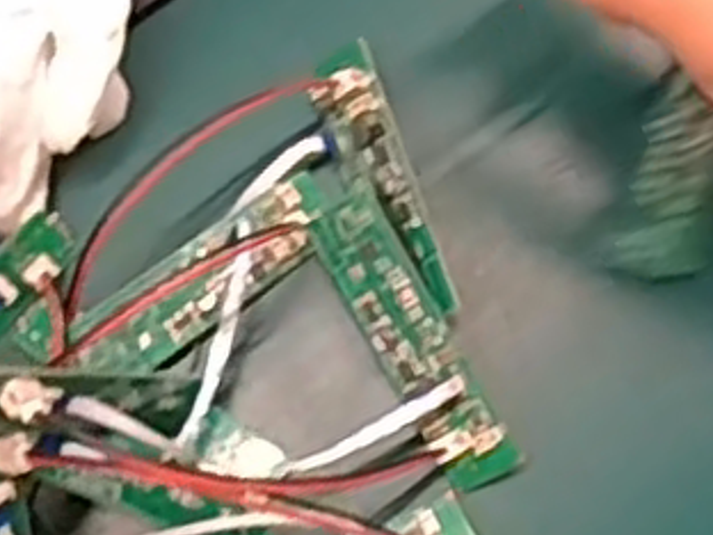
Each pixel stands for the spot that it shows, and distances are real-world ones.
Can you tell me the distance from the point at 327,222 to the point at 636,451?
10.3cm

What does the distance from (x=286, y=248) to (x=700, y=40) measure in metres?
0.135

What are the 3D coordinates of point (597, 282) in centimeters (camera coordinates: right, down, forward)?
(6.6, 0.4, 38.4)

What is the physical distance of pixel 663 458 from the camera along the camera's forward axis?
0.374 m

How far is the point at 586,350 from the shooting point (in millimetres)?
382

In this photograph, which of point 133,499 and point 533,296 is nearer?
point 133,499

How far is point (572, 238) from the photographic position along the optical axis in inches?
15.27

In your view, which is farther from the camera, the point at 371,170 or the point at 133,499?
the point at 371,170

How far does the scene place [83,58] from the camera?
36.8 centimetres

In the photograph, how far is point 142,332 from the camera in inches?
14.88

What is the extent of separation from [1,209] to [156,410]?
7.5cm

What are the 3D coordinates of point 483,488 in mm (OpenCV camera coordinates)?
(34, 59, 376)

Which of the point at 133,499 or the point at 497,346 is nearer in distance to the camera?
the point at 133,499

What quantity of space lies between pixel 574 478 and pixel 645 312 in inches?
1.92

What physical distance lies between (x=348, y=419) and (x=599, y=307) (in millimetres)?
75

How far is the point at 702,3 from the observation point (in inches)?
11.57

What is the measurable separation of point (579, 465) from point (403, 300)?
0.065 meters

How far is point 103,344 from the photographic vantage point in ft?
1.228

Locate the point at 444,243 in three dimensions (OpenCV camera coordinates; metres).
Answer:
(0.025, -0.007, 0.393)

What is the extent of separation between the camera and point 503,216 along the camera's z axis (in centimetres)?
39.1

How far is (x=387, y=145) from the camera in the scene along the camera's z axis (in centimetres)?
38.4
